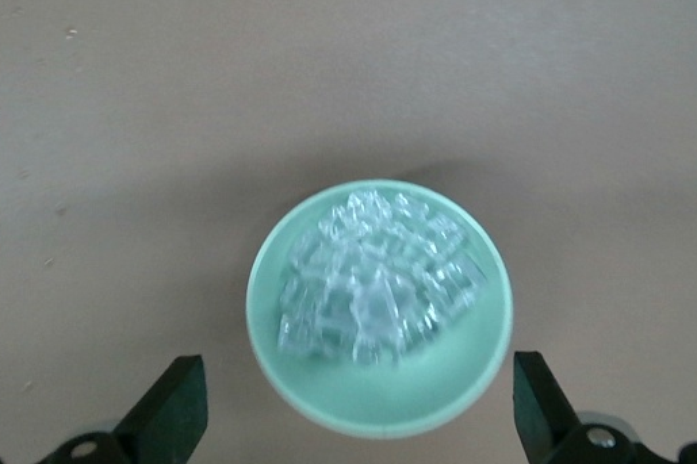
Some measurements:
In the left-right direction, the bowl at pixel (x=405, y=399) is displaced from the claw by 2 cm right.
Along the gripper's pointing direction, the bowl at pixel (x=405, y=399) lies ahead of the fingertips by 12 cm.
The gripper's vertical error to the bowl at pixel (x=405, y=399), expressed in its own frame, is 8 cm down.
